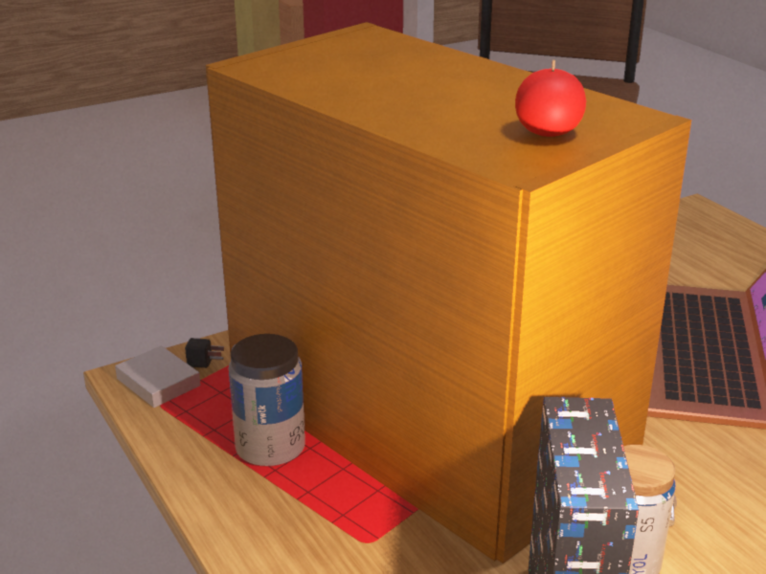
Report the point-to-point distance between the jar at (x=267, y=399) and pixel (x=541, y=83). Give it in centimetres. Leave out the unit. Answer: 44.9
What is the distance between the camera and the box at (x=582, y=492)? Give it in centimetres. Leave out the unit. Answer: 84.7
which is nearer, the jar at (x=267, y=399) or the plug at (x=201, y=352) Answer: jar
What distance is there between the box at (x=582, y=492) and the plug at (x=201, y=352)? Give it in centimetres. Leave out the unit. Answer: 64.3
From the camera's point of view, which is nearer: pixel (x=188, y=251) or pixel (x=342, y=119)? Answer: pixel (x=342, y=119)
